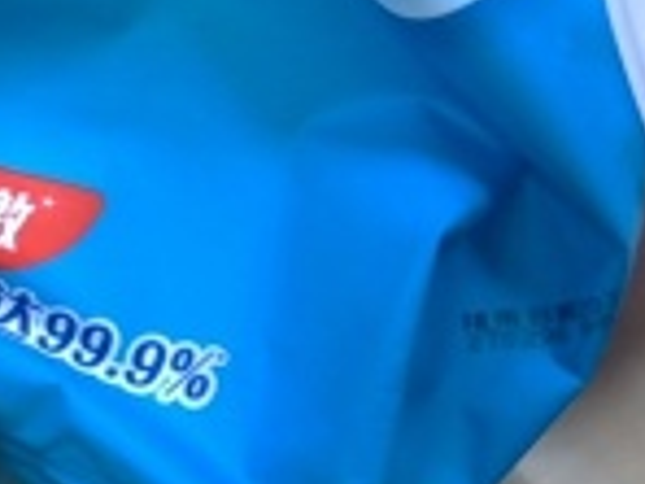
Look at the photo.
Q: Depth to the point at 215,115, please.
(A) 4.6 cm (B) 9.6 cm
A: (B)
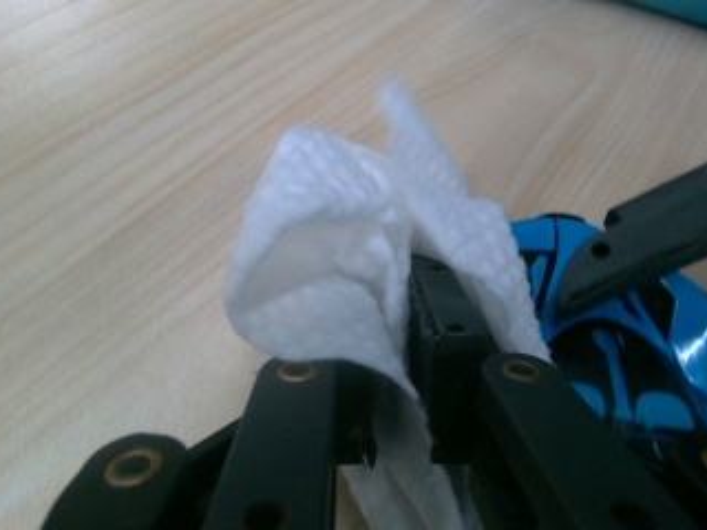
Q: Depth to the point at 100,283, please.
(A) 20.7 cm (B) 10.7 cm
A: (B)
